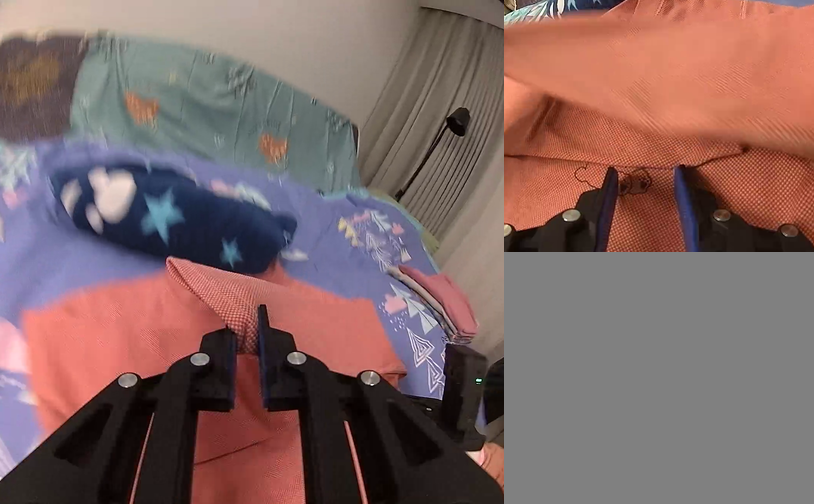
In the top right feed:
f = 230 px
The range from the camera to the spot at (737,157) is 11.0 cm.
The range from the camera to the spot at (541,3) is 59.8 cm.
The range from the camera to the spot at (669,203) is 10.9 cm.
The range from the camera to the spot at (728,147) is 11.5 cm.
The range from the camera to the spot at (523,130) is 18.6 cm.
The range from the camera to the spot at (811,169) is 8.7 cm.
The segment joining the spot at (811,169) and the spot at (515,123) has a length of 24.4 cm.
The spot at (515,123) sits 20.0 cm from the camera.
